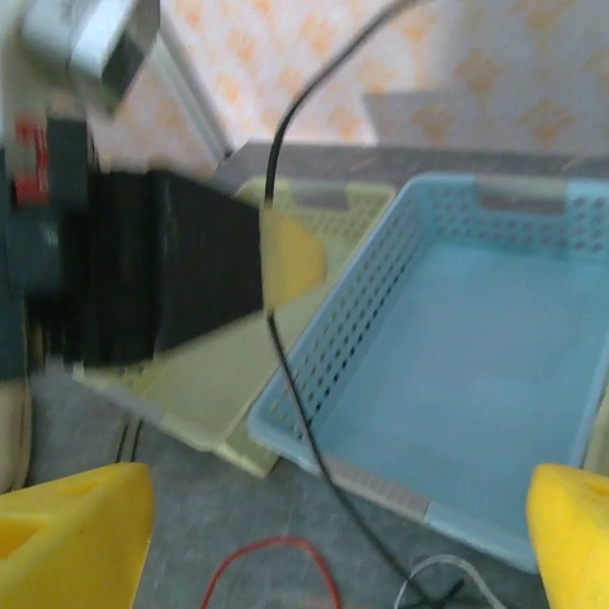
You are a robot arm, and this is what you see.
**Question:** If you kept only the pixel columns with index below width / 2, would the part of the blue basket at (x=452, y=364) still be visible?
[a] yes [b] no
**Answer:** [b]

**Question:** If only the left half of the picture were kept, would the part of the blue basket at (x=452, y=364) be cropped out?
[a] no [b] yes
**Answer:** [b]

